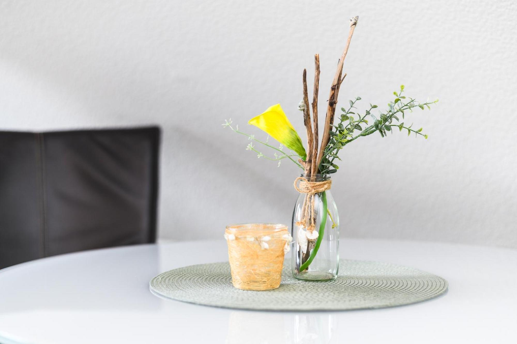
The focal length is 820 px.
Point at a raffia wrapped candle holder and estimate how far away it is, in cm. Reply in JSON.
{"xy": [257, 254], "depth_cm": 99.7}
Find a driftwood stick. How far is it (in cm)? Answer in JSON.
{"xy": [335, 93], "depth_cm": 107.9}
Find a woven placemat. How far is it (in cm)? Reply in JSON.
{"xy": [302, 293], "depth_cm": 99.6}
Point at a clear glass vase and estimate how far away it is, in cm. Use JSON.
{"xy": [319, 242], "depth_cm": 105.7}
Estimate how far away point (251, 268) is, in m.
1.008
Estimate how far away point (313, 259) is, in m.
1.070
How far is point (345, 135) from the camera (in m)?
1.051
